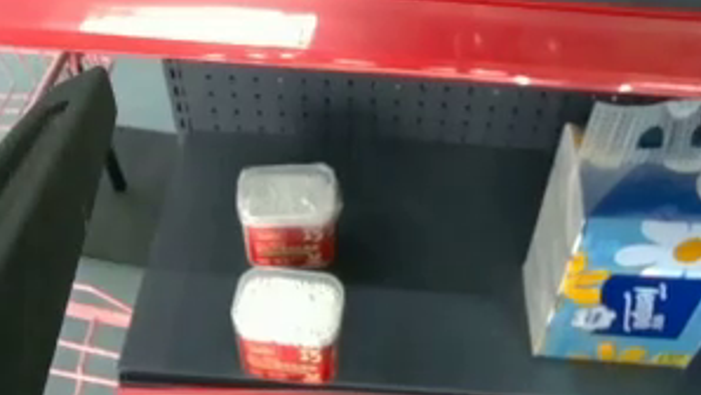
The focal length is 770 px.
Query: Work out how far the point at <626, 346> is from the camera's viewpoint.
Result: 66.4cm
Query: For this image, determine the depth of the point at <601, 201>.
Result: 54.6cm
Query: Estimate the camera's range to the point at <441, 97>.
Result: 80.0cm
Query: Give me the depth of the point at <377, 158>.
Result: 83.4cm
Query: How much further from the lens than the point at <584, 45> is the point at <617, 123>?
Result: 19.2cm
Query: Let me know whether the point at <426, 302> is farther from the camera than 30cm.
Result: yes
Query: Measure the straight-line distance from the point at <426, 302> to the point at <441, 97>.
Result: 21.3cm
